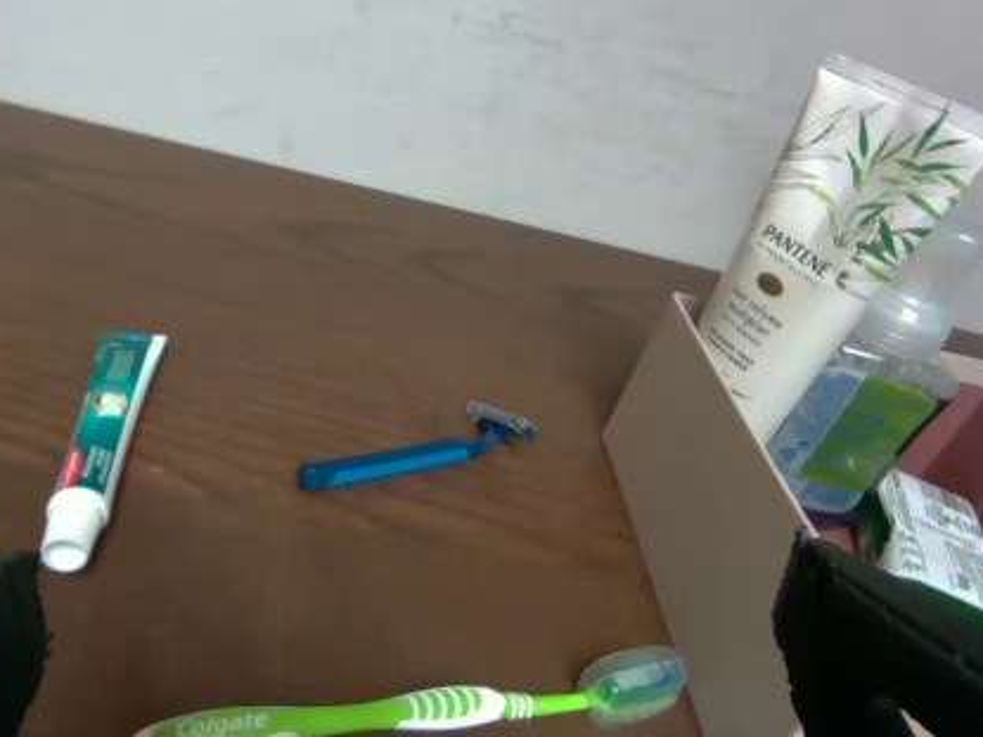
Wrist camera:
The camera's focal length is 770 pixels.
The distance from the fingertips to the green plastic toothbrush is 21 centimeters.
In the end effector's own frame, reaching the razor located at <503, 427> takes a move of 5 centimeters right, 15 centimeters down and 25 centimeters forward.
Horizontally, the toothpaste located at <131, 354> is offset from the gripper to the left.
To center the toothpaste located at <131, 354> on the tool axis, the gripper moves 12 centimeters left and 10 centimeters down.
